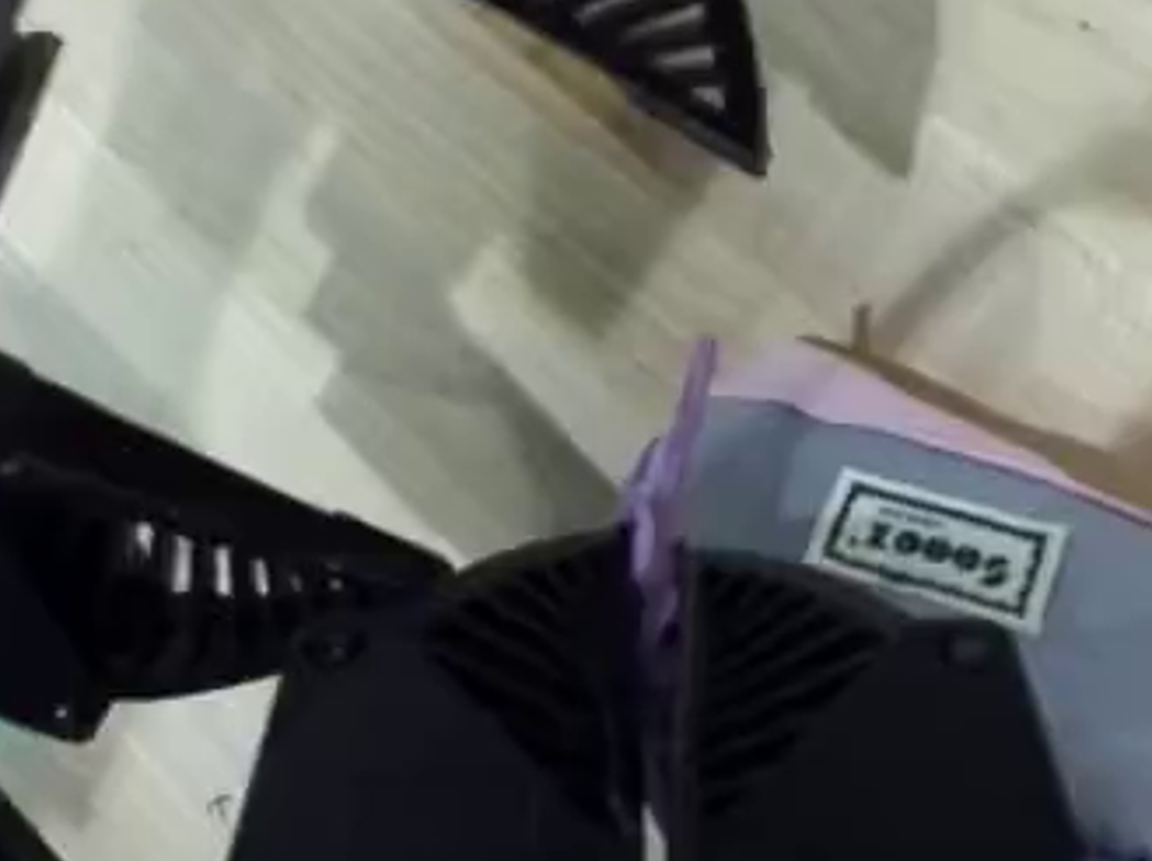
[request] Give the true size of the white label at (943,551) along its longest axis. (in cm) Just the number.
[reply] 3.8
[request] Determine the physical width of the white label at (943,551). (in cm) Just the number.
[reply] 1.7
[request] what depth is the white label at (943,551) at
(in cm) Just the number.
[reply] 20.8
